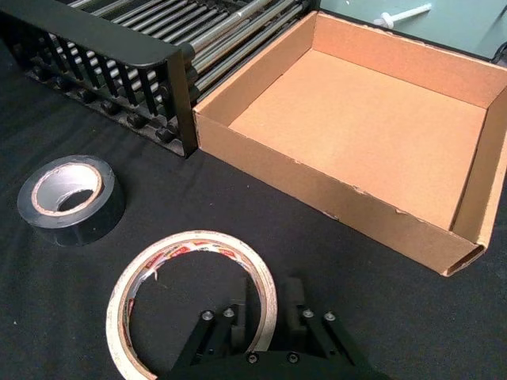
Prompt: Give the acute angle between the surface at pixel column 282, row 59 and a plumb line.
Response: ~2 deg

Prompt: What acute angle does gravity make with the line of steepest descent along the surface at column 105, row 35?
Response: ~89 deg

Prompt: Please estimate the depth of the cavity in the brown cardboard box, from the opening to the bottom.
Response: ~1.5 inches

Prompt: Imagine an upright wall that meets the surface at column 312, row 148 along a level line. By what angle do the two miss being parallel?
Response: ~90 deg

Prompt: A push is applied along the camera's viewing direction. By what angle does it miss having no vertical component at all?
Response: ~52 deg

